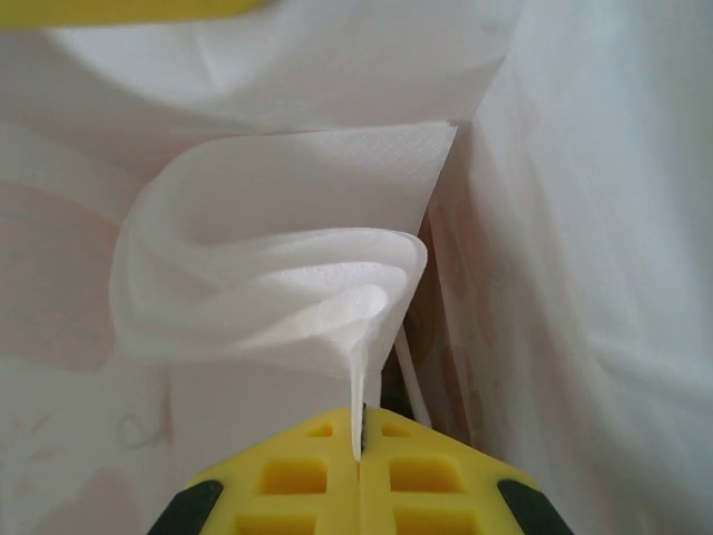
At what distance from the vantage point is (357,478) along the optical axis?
0.210 feet

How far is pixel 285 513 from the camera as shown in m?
0.058

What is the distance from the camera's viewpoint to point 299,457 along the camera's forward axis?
0.232ft

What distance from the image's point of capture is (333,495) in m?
0.060

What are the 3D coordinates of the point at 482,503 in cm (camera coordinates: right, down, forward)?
(1.7, 3.1, 5.8)

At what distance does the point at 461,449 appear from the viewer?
72 millimetres

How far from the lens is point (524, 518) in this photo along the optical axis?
5.4cm

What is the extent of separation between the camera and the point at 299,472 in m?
0.071

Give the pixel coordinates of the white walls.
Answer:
(602,223)

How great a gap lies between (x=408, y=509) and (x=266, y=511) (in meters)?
0.019

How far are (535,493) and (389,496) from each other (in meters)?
0.020

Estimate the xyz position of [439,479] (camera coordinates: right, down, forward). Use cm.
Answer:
(1.4, 3.5, 7.2)

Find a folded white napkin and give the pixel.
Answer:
(280, 290)

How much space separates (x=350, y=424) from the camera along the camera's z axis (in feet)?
0.270
